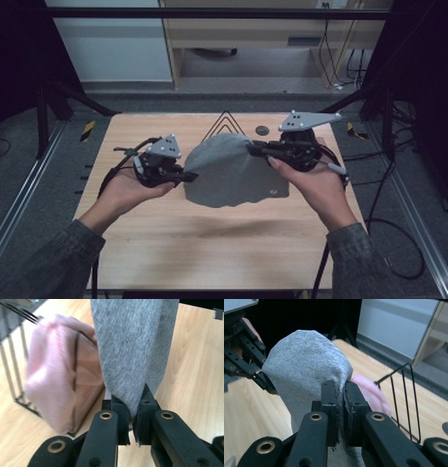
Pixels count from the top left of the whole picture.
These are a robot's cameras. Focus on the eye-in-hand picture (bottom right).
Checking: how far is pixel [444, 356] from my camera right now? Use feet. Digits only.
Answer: 5.4
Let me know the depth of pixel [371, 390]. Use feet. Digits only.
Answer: 0.8
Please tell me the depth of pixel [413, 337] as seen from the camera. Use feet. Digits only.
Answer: 4.6
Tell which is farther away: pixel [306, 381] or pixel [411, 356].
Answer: pixel [411, 356]
